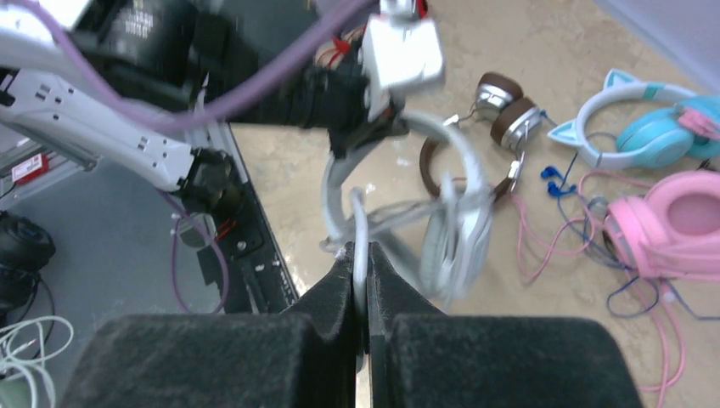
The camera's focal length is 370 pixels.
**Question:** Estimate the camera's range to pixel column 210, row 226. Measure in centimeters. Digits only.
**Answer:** 63.9

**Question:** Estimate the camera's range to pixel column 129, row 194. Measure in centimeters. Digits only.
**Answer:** 70.8

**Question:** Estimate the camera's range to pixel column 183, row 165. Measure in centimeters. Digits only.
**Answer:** 50.2

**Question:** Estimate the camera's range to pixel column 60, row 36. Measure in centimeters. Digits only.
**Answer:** 23.2

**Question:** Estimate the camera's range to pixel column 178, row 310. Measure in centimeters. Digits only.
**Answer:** 59.8

